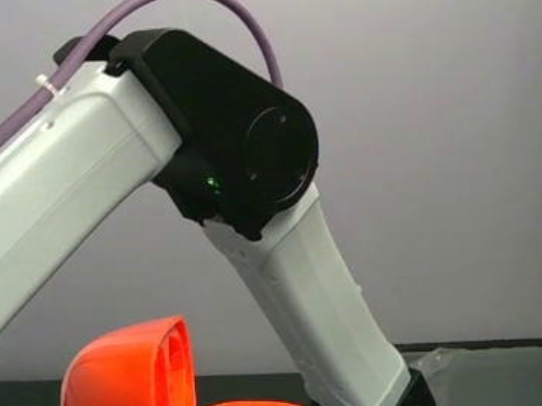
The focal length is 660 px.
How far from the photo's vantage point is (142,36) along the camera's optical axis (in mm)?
293

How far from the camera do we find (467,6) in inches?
29.13

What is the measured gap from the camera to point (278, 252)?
1.220 feet

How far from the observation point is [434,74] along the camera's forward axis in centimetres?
76.4

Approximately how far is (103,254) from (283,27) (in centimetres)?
35.9

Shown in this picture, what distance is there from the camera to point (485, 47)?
0.751 meters

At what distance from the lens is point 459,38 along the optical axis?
750mm

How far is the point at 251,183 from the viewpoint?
329mm

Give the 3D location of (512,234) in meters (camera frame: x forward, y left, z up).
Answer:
(0.804, -0.291, -0.037)

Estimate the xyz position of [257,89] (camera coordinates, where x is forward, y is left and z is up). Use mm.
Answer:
(324, 7, 56)

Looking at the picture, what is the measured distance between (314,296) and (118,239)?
47.6 centimetres

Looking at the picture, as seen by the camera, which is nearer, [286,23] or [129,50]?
[129,50]

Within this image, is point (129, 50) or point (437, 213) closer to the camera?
point (129, 50)

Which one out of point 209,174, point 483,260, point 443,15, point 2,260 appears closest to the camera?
point 2,260

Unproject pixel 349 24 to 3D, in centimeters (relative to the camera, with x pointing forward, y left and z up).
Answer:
(75.5, -9.1, 20.8)

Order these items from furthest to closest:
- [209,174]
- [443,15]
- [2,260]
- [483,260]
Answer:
[483,260] → [443,15] → [209,174] → [2,260]

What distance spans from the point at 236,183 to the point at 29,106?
0.104m

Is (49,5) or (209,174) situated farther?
(49,5)

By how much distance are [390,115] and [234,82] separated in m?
0.494

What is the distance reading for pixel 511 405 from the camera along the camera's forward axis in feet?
2.311

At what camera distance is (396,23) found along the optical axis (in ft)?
2.465

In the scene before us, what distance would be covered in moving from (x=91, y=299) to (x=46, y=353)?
0.331ft

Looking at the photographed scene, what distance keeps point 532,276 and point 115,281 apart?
1.693 ft
